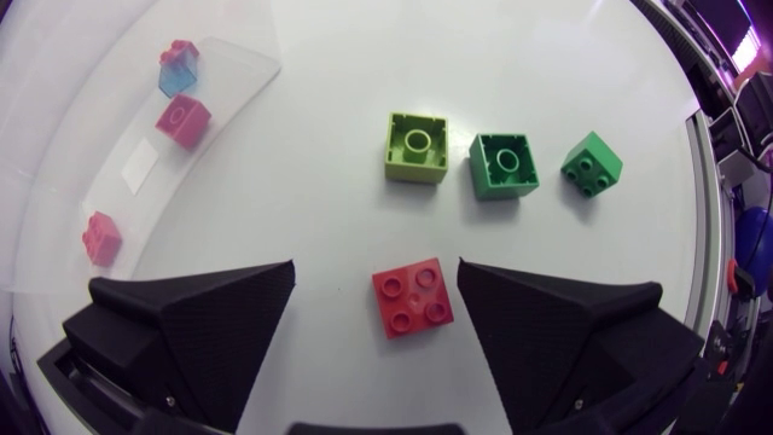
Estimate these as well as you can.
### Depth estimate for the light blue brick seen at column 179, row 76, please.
11.0 centimeters.

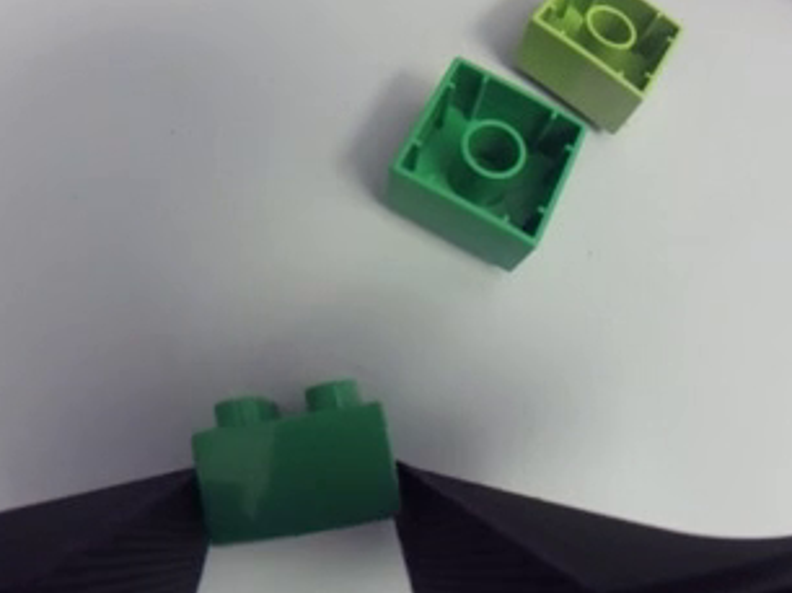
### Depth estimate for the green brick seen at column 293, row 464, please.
11.8 centimeters.

